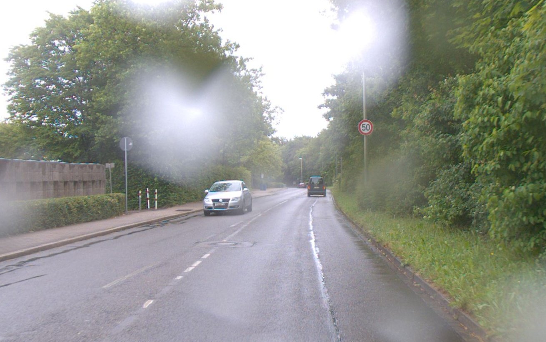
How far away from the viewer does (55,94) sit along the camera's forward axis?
39.7m

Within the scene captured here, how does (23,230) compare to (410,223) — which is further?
(23,230)

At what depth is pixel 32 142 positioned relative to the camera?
38.6 meters

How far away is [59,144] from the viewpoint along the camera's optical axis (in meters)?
41.0

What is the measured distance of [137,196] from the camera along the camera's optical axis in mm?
37501

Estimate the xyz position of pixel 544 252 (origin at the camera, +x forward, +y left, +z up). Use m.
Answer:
(8.56, -3.50, -1.00)

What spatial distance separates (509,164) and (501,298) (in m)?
2.30

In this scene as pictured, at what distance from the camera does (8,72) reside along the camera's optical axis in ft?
140

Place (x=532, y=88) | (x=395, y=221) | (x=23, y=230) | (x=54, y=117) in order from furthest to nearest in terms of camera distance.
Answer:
1. (x=54, y=117)
2. (x=23, y=230)
3. (x=395, y=221)
4. (x=532, y=88)

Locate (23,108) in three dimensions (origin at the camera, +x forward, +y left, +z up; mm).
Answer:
(39162, 14256, 3397)

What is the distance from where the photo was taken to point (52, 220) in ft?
69.7

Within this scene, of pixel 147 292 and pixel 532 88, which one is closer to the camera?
pixel 532 88

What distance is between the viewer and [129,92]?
36.0 metres

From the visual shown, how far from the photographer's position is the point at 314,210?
87.4 feet

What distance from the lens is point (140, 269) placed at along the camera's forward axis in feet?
37.9

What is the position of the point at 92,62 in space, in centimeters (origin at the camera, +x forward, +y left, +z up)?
(3662, 966, 554)

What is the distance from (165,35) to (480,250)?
27.8m

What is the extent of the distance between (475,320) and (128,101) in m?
30.2

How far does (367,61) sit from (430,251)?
7713 millimetres

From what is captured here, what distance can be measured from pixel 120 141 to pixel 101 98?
237cm

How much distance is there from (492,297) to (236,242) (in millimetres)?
9487

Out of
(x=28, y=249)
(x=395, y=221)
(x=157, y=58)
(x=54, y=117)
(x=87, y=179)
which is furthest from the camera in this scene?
(x=54, y=117)

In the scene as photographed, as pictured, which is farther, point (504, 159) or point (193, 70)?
point (193, 70)
